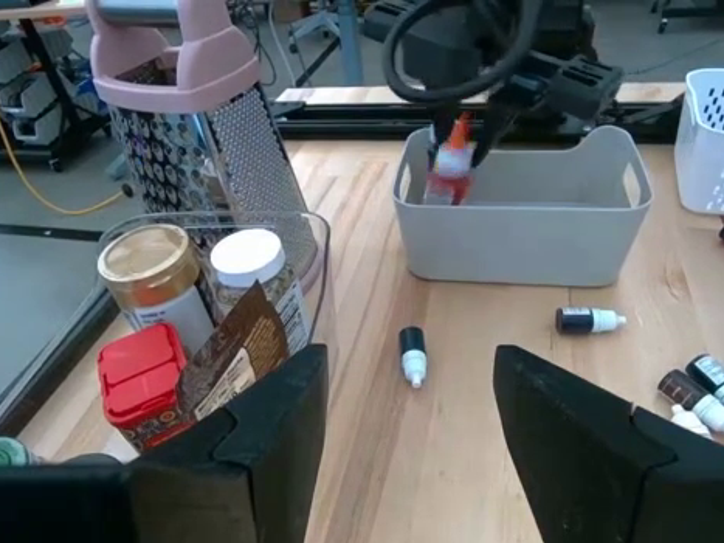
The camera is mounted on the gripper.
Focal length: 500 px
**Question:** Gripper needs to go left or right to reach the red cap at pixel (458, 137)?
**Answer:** right

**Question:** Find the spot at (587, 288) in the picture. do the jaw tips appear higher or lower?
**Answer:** lower

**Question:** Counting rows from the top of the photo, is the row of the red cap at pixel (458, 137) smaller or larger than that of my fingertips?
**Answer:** smaller

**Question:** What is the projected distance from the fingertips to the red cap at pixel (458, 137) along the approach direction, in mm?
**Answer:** approx. 284 mm

